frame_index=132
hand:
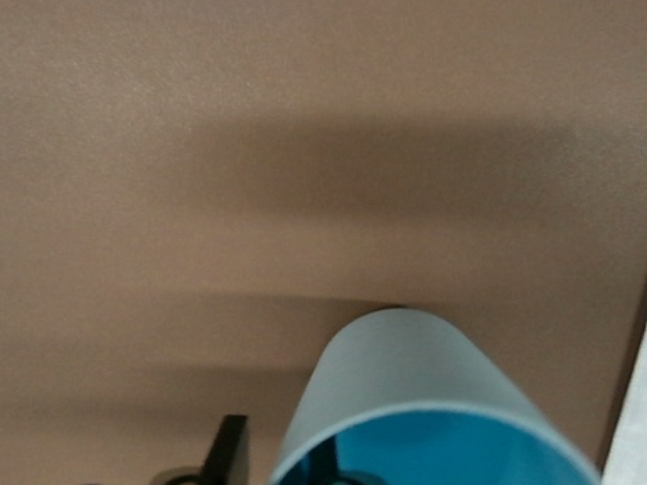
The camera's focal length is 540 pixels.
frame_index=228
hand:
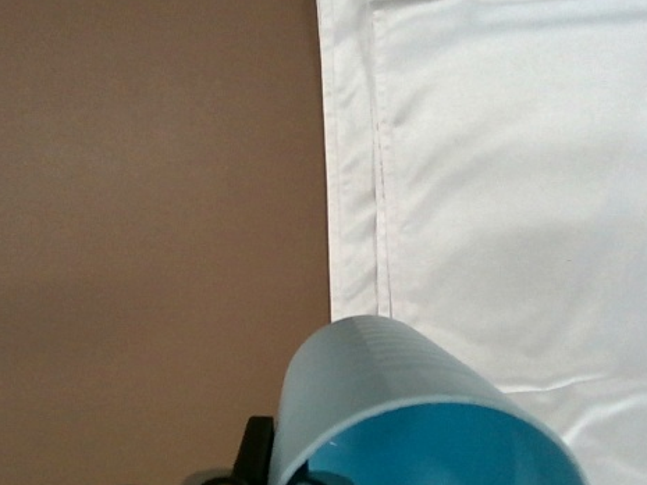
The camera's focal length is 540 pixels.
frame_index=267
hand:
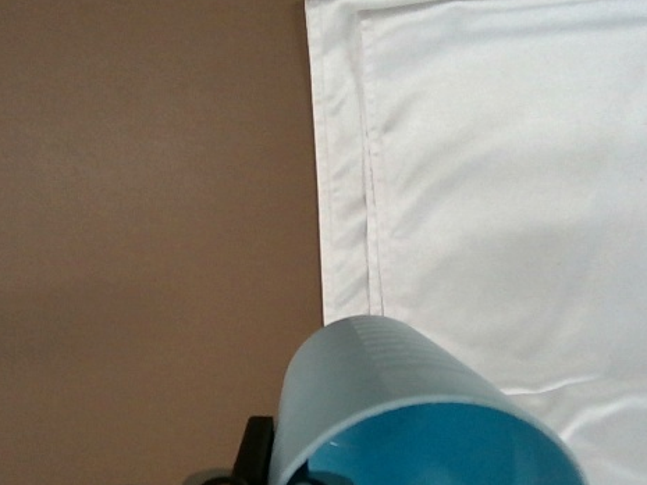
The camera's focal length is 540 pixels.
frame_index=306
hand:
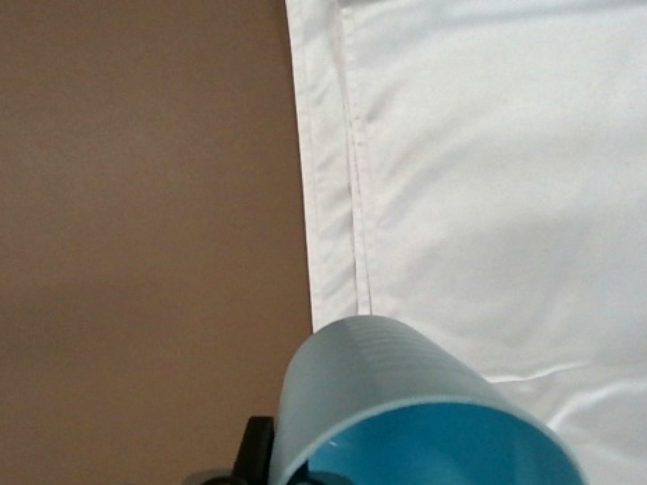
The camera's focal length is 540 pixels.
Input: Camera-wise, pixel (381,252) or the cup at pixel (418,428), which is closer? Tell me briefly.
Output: The cup at pixel (418,428), by the look of it.
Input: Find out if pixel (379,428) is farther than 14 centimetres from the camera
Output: Yes.
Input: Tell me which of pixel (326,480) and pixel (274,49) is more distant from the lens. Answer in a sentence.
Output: It would be pixel (274,49).
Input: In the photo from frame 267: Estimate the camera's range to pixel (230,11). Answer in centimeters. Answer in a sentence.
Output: It's roughly 45.5 centimetres from the lens.
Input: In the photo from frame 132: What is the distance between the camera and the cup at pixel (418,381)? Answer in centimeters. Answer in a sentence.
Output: Its depth is about 12.1 centimetres.
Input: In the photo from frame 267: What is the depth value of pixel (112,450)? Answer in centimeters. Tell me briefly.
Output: Roughly 50.3 centimetres.
